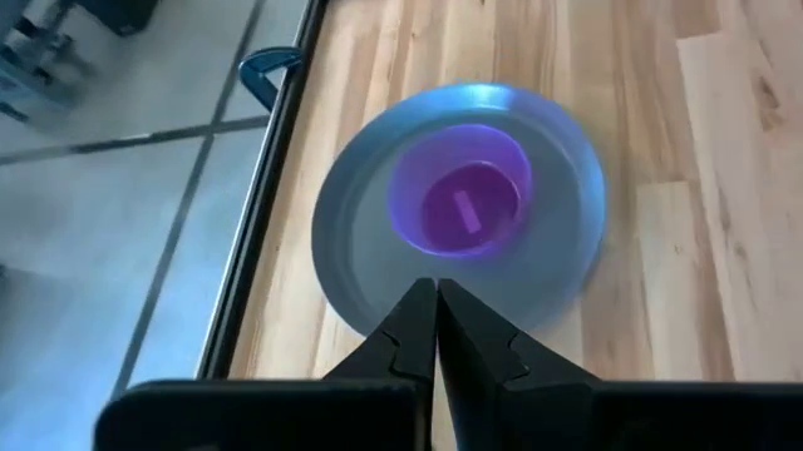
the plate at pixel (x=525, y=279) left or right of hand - right
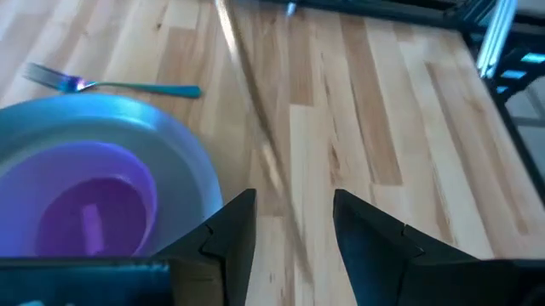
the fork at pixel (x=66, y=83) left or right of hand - left
